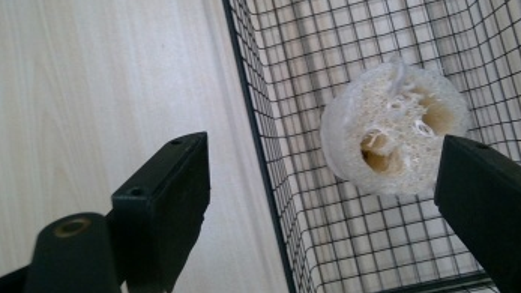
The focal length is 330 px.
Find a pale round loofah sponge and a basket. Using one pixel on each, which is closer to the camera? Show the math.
Pale round loofah sponge: at (395, 110), depth ~ 14.4 cm
Basket: at (329, 8), depth ~ 23.2 cm
Compare the depths: 14.4 < 23.2
Closer: pale round loofah sponge
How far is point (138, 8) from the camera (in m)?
0.246
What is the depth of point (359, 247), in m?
0.224
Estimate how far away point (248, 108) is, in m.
0.153
